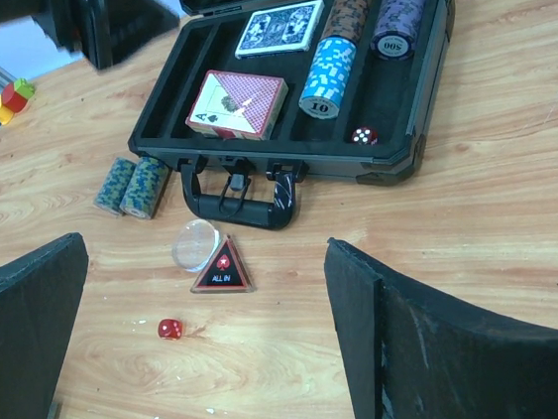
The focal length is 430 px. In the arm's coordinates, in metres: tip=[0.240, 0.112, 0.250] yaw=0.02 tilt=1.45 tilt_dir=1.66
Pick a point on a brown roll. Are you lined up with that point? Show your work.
Brown roll: at (352, 4)
Spot straight below the gripper: (373, 359)
Gap right in the picture ≈ 0.054 m (measured in the arm's xy plane; from this camera angle, the point appears left of the landing spot)
Gap up in the picture ≈ 0.310 m
Picture right, in the arm's axes = (cos(yaw), sin(yaw)) = (cos(0.02), sin(0.02)) = (1.000, 0.020)
Picture up, in the arm's axes = (-sin(yaw), cos(yaw)) = (-0.020, 1.000)
Move = gap right × picture right + gap up × picture up = 0.054 × (1.000, 0.020) + 0.310 × (-0.020, 1.000) = (0.048, 0.311) m
New position = tip + move = (0.240, 0.112) + (0.048, 0.311) = (0.288, 0.423) m
Length of the move = √(0.048² + 0.311²) = 0.315 m
Lined up (within 0.02 m)? 0.315 ≥ 0.02, so no
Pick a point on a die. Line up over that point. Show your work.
Die: at (170, 327)
Spot straight below the gripper: (373, 359)
Gap right in the picture ≈ -0.183 m
Gap up in the picture ≈ 0.044 m
Picture right, in the arm's axes = (cos(yaw), sin(yaw)) = (cos(0.02), sin(0.02)) = (1.000, 0.020)
Picture up, in the arm's axes = (-sin(yaw), cos(yaw)) = (-0.020, 1.000)
Move = gap right × picture right + gap up × picture up = -0.183 × (1.000, 0.020) + 0.044 × (-0.020, 1.000) = (-0.184, 0.040) m
New position = tip + move = (0.240, 0.112) + (-0.184, 0.040) = (0.056, 0.152) m
Length of the move = √((-0.184)² + 0.040²) = 0.188 m
Already lined up (within 0.02 m)? 0.188 ≥ 0.02, so no
